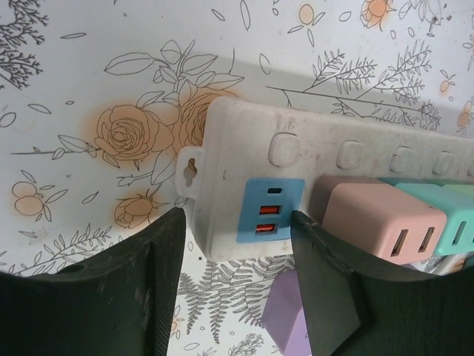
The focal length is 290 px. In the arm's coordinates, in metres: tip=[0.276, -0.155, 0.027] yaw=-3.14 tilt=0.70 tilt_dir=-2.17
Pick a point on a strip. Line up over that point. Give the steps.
Strip: pixel (244, 148)
Spot straight below the gripper: (236, 215)
Offset right in the image ≈ -0.002 m
Offset up in the image ≈ 0.037 m
Image right, in the arm's axes = (cos(yaw), sin(yaw)) = (cos(-3.14), sin(-3.14)) = (-1.000, -0.002)
Image up, in the arm's axes = (-sin(yaw), cos(yaw)) = (0.002, -1.000)
Move = offset right × image right + offset up × image up = -0.002 × (-1.000, -0.002) + 0.037 × (0.002, -1.000) = (0.002, -0.037) m
Target = tip + move = (0.276, -0.155) + (0.002, -0.037) = (0.278, -0.192) m
Length of the move = √(0.002² + (-0.037)²) = 0.037 m
Lined up already (within 0.02 m)? 0.037 ≥ 0.02, so no
